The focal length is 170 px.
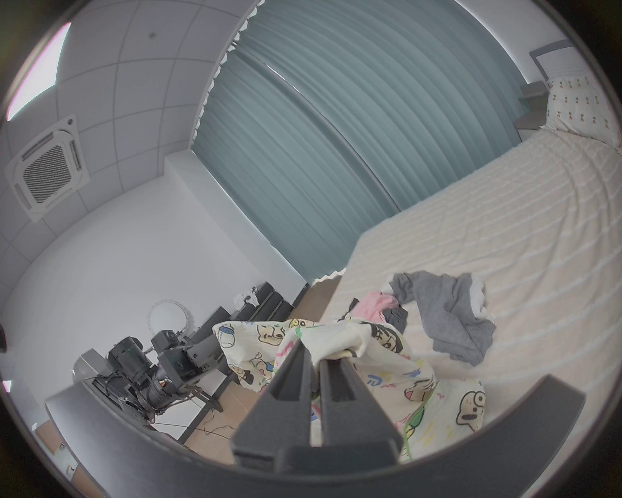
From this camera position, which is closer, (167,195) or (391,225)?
(391,225)

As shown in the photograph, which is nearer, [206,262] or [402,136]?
[402,136]

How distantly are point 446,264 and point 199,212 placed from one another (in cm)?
257.9

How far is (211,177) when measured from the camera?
2170 mm

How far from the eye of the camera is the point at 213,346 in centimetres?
18.7

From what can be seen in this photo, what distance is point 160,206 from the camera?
6.082 feet

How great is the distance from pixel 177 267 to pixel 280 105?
2.191 metres

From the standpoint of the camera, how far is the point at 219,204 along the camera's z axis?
2.122 meters

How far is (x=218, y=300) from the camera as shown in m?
1.969

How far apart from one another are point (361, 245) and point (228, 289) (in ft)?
5.970

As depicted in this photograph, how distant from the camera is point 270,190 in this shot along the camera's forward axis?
6.256 feet

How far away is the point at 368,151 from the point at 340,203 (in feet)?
1.830

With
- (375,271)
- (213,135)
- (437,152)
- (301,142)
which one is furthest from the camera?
(213,135)

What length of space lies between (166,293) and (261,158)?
1959 millimetres

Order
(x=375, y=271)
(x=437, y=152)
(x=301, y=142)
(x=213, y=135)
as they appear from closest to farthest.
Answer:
(x=375, y=271)
(x=437, y=152)
(x=301, y=142)
(x=213, y=135)

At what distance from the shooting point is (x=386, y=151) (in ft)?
3.848

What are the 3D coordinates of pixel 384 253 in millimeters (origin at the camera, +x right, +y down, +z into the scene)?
(411, 23, 884)

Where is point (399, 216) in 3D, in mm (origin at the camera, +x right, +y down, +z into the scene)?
(650, -238, 1117)

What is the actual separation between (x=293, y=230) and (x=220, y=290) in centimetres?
126.3

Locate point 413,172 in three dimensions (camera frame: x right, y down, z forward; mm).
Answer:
(848, -629, 1165)

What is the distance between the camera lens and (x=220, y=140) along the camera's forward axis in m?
1.769

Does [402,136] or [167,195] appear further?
[167,195]

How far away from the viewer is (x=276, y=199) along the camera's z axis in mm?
1942
